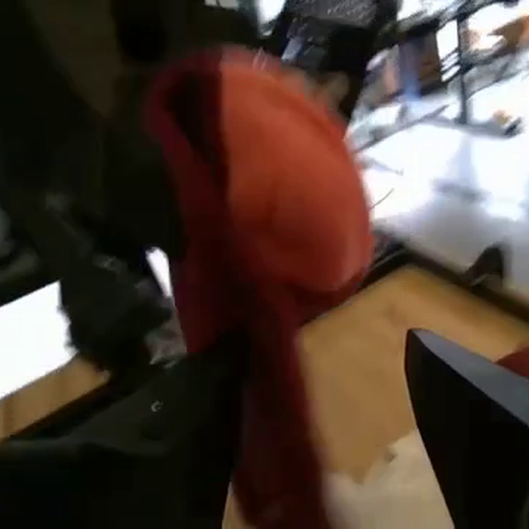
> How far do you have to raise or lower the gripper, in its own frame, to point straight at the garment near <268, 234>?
28 mm up in the wrist view.
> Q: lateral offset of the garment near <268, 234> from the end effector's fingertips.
Something like 15 mm to the left.
